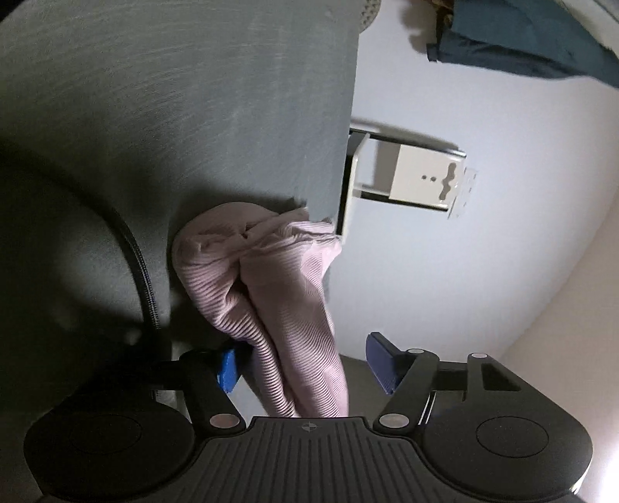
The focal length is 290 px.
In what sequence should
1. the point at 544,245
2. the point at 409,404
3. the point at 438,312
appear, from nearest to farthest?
the point at 409,404 → the point at 544,245 → the point at 438,312

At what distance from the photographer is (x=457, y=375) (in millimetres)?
82

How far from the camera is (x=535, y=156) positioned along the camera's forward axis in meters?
1.087

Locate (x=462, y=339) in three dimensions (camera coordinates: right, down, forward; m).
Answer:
(1.247, 0.536, 2.059)

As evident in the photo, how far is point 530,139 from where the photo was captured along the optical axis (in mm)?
1044

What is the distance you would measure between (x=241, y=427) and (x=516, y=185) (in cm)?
172.3

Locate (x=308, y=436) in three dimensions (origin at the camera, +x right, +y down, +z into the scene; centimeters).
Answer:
(0.1, 3.9, 6.2)

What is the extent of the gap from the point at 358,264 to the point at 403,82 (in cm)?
115.8

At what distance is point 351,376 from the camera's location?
2.384m

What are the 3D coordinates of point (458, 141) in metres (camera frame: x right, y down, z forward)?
(0.765, -0.653, 1.225)

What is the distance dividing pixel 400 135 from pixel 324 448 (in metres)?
1.529

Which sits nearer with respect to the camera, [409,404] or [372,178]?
[409,404]

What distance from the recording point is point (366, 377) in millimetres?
2369

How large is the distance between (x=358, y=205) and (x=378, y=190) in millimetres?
151

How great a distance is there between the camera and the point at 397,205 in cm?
156.0

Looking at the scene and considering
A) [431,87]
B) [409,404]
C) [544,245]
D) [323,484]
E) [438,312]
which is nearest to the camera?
[323,484]

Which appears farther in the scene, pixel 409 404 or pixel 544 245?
pixel 544 245

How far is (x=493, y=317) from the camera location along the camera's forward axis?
1838 millimetres

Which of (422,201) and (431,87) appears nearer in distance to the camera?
(431,87)

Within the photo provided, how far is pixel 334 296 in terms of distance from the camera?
7.082 ft

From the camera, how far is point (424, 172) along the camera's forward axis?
133.7cm

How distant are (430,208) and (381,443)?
5.340ft

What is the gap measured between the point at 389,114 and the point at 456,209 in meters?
0.643
